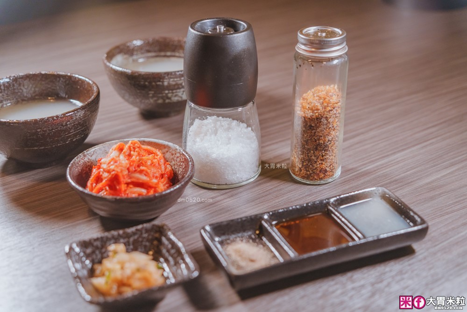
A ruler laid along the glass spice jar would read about 13 cm.
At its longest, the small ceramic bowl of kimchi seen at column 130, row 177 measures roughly 10 cm.
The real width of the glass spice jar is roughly 4 cm.
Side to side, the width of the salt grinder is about 6 cm.
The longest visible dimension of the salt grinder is 14 cm.
